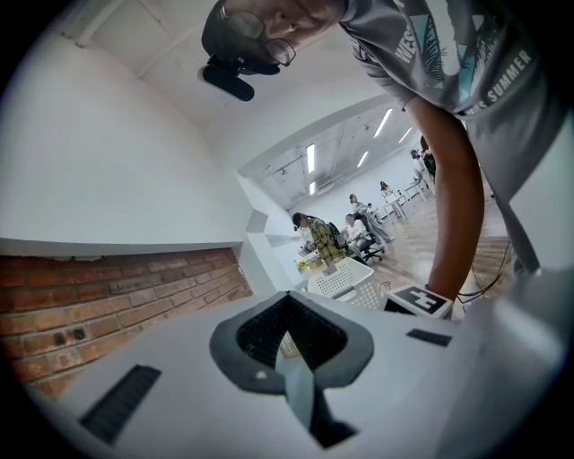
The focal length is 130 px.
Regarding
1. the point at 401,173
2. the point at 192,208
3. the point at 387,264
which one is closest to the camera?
the point at 192,208

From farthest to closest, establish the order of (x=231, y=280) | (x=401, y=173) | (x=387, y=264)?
1. (x=401, y=173)
2. (x=387, y=264)
3. (x=231, y=280)

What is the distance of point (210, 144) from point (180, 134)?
0.52 m

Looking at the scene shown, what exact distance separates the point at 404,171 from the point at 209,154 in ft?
20.56

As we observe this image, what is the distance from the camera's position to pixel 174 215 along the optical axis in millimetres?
565

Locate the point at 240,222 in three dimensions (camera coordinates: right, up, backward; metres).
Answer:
(-0.416, 0.055, -1.154)

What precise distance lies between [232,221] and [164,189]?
2.037 feet

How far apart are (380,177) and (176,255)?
19.563 ft

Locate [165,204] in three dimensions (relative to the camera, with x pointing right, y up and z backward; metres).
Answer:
(-0.606, 0.120, -0.531)

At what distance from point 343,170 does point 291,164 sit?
244.8 centimetres

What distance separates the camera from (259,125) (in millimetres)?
1301

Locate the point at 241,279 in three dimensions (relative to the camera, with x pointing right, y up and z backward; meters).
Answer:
(-0.386, -0.419, -1.058)

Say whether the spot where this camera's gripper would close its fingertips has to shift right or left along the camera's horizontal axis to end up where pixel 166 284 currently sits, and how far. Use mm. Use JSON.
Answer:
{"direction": "left", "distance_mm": 570}

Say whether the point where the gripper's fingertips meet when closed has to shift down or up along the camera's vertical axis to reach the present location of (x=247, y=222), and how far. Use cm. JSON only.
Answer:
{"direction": "up", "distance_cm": 10.8}

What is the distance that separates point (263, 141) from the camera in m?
1.28

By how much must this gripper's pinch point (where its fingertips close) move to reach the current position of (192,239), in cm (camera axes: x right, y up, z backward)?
(-49.9, -0.2, -50.2)

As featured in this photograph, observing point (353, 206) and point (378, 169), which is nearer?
point (353, 206)

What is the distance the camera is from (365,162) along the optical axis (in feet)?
14.89

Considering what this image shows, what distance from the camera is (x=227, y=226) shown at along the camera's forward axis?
3.348ft

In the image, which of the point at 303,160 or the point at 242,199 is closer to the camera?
the point at 242,199

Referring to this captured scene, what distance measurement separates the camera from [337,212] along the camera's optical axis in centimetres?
465.6

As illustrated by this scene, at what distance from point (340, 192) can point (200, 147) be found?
14.749 feet

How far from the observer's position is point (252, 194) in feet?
4.38

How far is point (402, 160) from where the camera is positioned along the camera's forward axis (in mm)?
4148

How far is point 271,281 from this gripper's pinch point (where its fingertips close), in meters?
1.05

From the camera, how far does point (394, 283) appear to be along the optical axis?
5.111 ft
